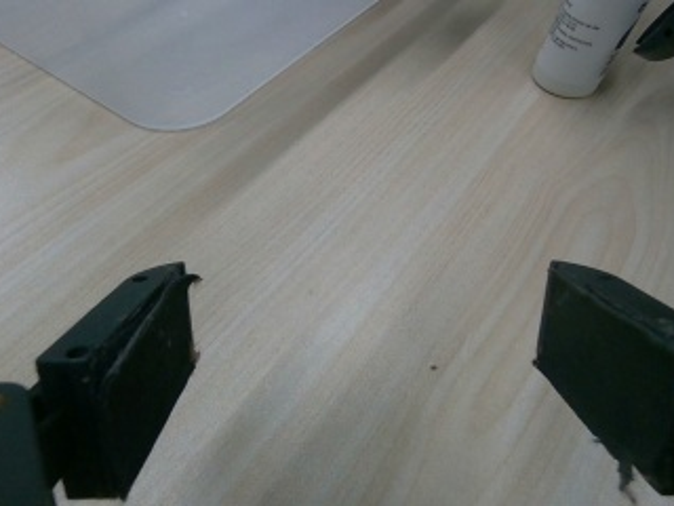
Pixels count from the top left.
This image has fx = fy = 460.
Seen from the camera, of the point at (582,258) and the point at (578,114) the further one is the point at (578,114).
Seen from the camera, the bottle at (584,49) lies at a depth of 196 mm.
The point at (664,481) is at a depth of 67 mm.
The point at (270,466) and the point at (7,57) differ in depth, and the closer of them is the point at (270,466).
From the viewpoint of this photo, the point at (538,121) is 204 mm away.
